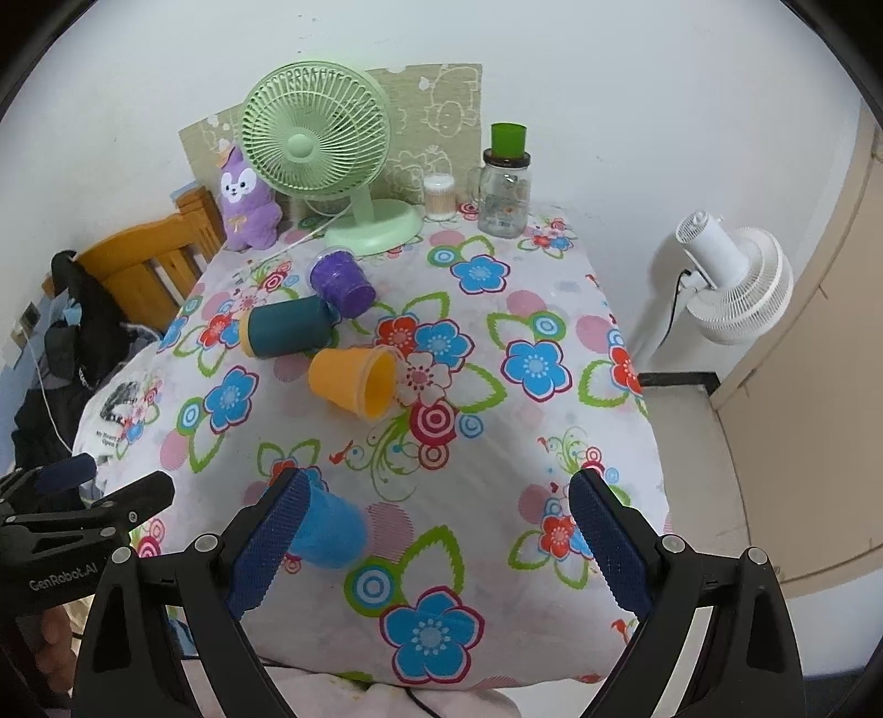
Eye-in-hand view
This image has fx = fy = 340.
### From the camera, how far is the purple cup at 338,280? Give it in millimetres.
395 mm

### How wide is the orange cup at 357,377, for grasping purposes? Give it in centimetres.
6.1 cm

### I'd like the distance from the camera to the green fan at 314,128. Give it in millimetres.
302 mm

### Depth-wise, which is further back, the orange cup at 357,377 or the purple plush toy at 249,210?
the purple plush toy

